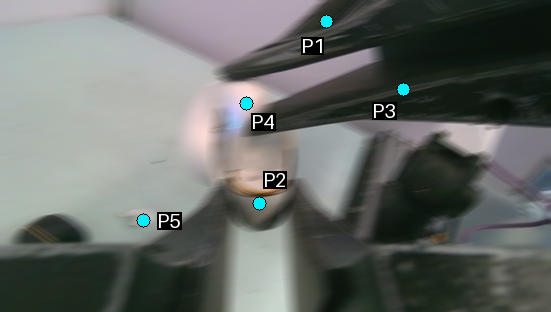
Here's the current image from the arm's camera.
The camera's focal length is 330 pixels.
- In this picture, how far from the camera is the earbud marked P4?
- 10.5 cm.
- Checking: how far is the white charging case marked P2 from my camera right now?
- 11.4 cm.
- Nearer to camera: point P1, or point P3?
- Point P3.
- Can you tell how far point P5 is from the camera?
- 35.0 cm.
